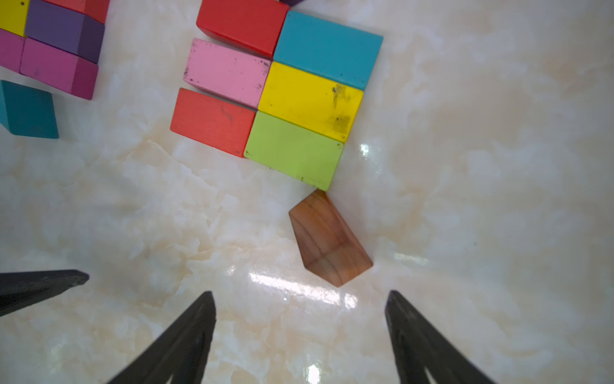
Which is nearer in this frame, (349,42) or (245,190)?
(349,42)

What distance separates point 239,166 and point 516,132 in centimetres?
17.5

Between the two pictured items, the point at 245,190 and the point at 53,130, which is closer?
the point at 245,190

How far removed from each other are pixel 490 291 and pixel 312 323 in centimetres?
11.3

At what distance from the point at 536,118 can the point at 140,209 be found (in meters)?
0.28

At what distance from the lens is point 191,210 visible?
17.0cm

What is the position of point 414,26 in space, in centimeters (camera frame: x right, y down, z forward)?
(7.1, -9.0, 13.2)

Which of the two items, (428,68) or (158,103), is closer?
(428,68)

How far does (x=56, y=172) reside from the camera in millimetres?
197

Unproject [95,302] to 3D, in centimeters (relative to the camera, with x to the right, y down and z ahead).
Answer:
(-18.5, 10.0, 19.4)

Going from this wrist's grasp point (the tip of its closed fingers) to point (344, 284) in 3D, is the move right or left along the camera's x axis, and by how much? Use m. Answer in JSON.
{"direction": "right", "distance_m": 0.027}

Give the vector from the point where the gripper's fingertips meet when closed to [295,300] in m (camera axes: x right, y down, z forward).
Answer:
(-0.004, 0.028, 0.060)

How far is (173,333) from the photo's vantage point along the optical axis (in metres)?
0.07

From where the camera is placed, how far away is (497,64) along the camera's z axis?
124 mm

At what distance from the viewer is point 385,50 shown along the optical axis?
136 mm

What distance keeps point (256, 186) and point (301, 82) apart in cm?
7.3

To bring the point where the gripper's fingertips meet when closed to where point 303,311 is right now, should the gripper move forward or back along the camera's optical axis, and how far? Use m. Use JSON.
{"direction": "forward", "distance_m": 0.059}

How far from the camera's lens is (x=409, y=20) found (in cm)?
13.2

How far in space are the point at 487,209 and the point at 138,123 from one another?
25.7 centimetres

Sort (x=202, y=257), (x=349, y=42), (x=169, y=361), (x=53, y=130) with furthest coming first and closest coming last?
(x=53, y=130)
(x=202, y=257)
(x=349, y=42)
(x=169, y=361)

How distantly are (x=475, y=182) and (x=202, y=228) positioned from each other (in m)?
0.19

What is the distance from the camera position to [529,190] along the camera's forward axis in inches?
4.87

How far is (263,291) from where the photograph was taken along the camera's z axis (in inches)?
6.31

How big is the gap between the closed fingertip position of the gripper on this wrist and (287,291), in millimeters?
66

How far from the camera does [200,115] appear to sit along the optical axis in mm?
148

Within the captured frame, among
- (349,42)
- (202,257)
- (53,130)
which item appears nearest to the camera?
(349,42)

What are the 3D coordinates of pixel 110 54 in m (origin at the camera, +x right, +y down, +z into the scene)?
(-0.159, -0.101, 0.179)
